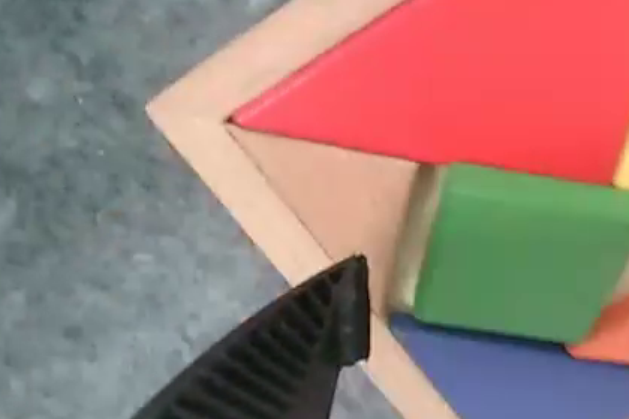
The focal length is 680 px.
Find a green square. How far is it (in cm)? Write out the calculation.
Location: (526, 255)
Edge pixels: (429, 240), (622, 272)
Size in pixels = sqrt((622 - 429)^2 + (272 - 240)^2) = 196 px
Real size: about 3.8 cm
Depth = focal length * real size / size in pixels = 680 * 3.8 / 196 = 13.2 cm
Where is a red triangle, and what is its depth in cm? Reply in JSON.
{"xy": [514, 65], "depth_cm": 12.0}
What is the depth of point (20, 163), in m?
0.141
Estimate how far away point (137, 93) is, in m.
0.135
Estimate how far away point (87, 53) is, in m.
0.132
